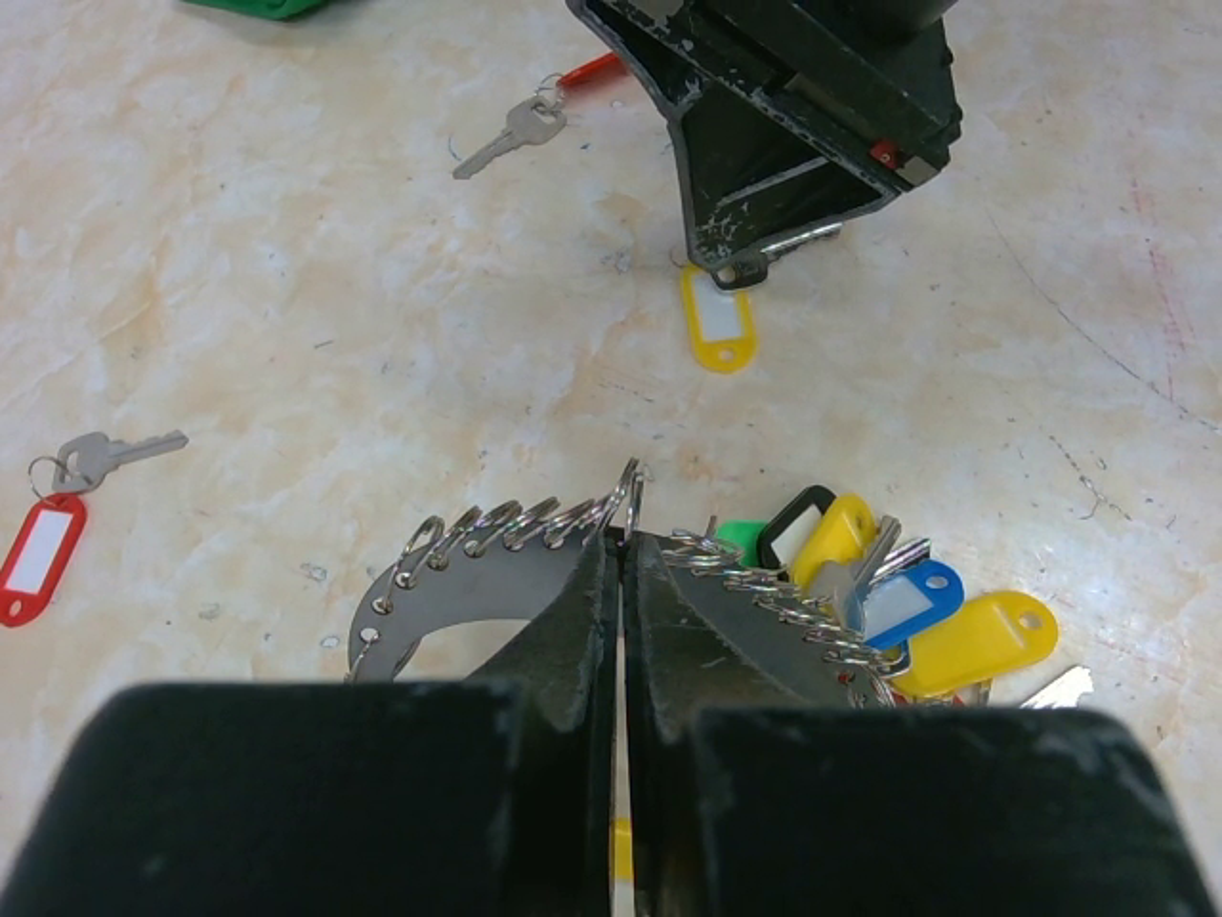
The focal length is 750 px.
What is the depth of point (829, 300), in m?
0.26
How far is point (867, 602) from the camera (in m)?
0.21
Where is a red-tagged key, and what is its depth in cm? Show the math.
Location: (48, 535)
Edge pixels: (5, 626), (68, 493)
Apparent span = √((68 - 5)² + (626 - 493)²) = 147 px
Physical span ≈ 4.9 cm
Depth = focal length × physical span / apparent span = 750 × 4.9 / 147 = 25.0 cm
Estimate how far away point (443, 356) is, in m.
0.28
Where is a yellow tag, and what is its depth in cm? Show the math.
Location: (718, 323)
Edge pixels: (688, 323), (748, 312)
Apparent span = √((748 - 688)² + (323 - 312)²) = 61 px
Physical span ≈ 2.1 cm
Depth = focal length × physical span / apparent span = 750 × 2.1 / 61 = 25.8 cm
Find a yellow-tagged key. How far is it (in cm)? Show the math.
Location: (1003, 631)
Edge pixels: (911, 663), (1050, 615)
Apparent span = √((1050 - 911)² + (663 - 615)²) = 147 px
Physical span ≈ 4.2 cm
Depth = focal length × physical span / apparent span = 750 × 4.2 / 147 = 21.4 cm
